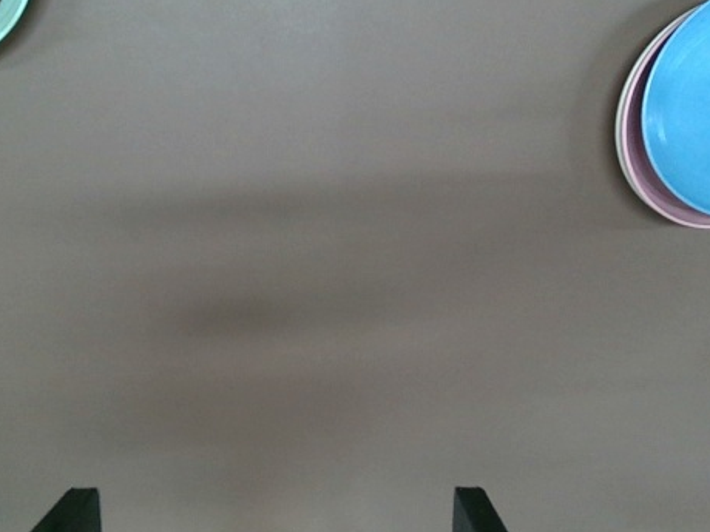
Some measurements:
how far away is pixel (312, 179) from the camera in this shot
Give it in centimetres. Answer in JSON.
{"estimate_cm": 54.0}
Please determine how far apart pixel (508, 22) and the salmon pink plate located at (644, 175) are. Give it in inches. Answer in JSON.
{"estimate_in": 7.4}
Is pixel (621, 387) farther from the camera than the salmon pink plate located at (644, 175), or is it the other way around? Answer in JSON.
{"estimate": "pixel (621, 387)"}
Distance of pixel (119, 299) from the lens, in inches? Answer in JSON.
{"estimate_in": 21.7}
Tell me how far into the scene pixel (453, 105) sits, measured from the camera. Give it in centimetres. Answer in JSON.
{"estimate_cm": 53.9}
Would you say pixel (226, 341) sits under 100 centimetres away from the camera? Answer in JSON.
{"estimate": true}
